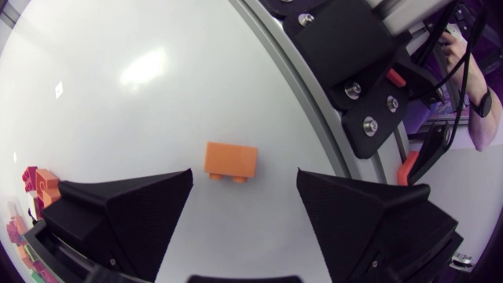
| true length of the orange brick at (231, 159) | 3.1 centimetres |
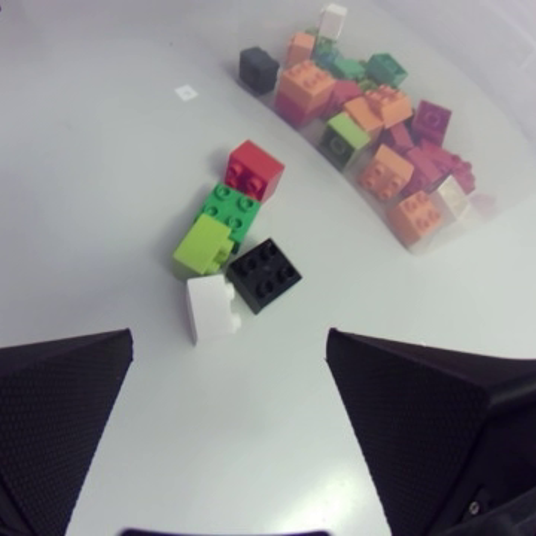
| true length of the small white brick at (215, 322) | 3.1 centimetres |
